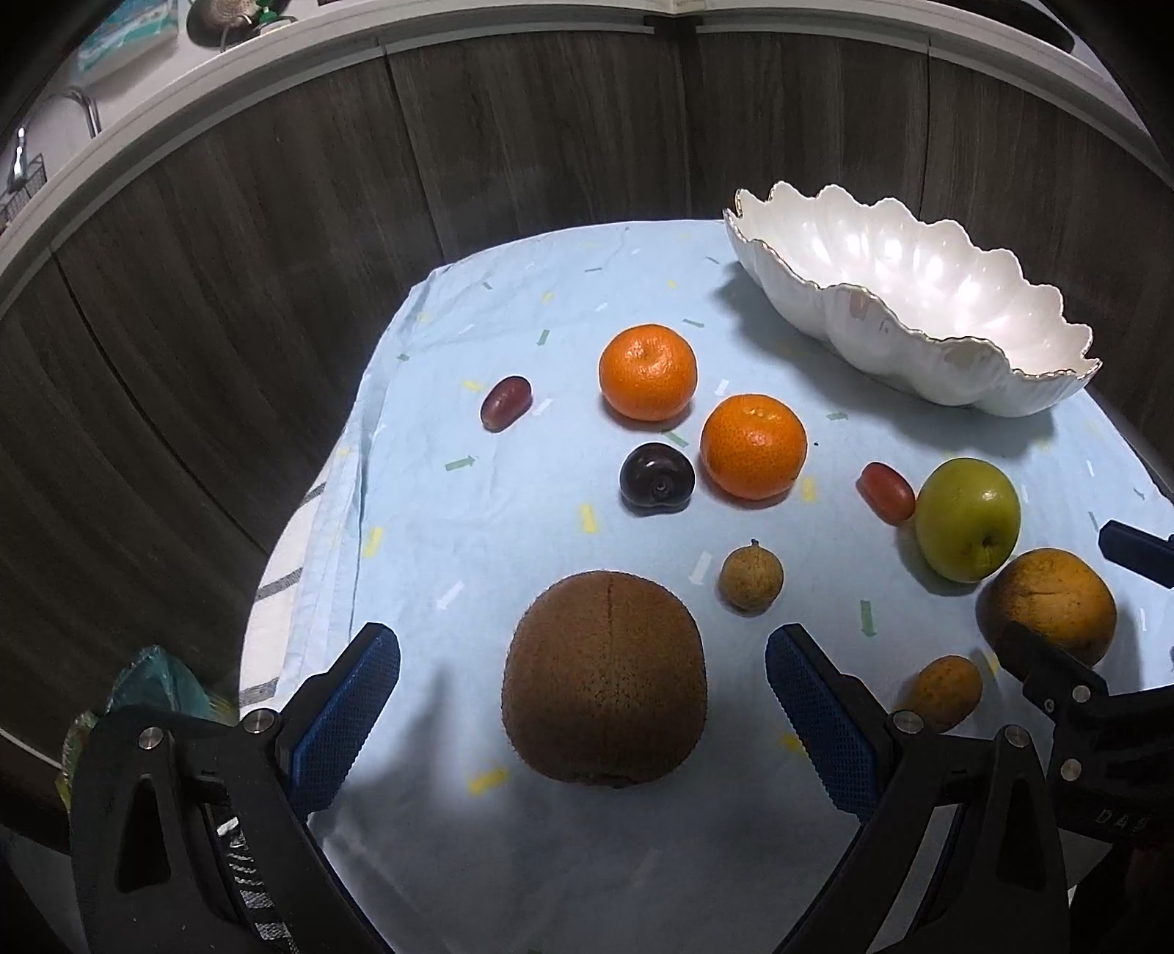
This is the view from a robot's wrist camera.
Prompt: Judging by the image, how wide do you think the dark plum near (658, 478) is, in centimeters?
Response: Probably around 3.0 cm.

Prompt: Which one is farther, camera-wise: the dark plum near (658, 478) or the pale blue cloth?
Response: Farther: the dark plum

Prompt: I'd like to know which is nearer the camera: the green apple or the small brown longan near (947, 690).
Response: The small brown longan is the nearer one.

